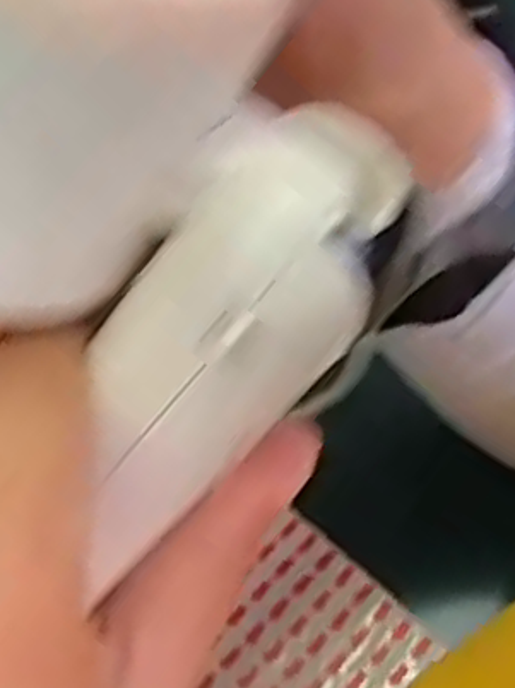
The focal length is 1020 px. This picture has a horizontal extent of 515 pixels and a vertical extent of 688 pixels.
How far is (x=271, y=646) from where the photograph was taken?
35.9 cm

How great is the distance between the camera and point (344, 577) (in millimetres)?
371

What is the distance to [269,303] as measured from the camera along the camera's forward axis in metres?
0.120

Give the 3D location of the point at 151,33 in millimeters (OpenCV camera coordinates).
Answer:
(-11, -32, 106)

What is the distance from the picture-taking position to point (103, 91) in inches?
4.30

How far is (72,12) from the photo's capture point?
0.103 m

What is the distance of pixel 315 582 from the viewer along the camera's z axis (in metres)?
0.370

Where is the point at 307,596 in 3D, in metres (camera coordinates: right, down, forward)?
(0.018, 0.090, 0.368)

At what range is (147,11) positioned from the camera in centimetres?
10.5

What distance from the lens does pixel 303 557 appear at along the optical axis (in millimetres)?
373

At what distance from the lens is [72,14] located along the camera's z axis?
10.3cm

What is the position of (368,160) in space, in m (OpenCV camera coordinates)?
(0.015, -0.025, 0.138)
